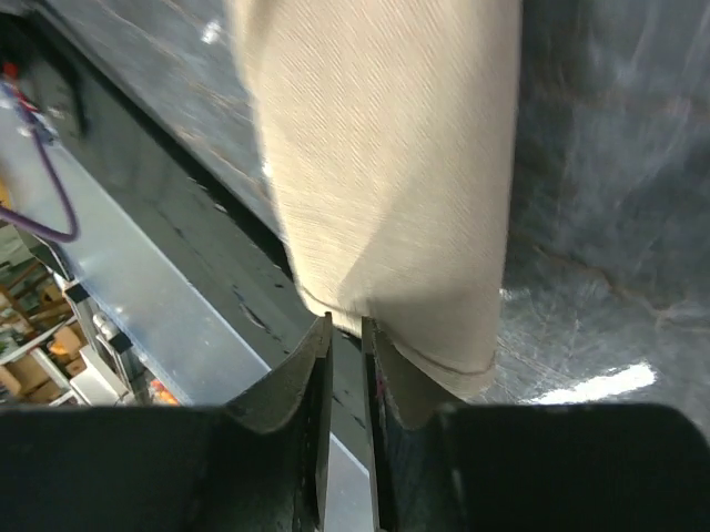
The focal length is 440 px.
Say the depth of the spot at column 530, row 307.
Estimated at 0.146 m.
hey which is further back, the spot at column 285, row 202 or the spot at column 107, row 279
The more distant is the spot at column 107, row 279.
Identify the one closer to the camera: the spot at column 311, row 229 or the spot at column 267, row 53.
Should be the spot at column 267, row 53.
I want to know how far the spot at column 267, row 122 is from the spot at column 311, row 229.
approx 0.036 m
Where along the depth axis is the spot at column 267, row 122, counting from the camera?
The depth is 0.130 m.
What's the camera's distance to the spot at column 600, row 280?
About 0.125 m from the camera.
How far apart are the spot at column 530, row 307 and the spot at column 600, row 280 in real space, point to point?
Close to 0.026 m.
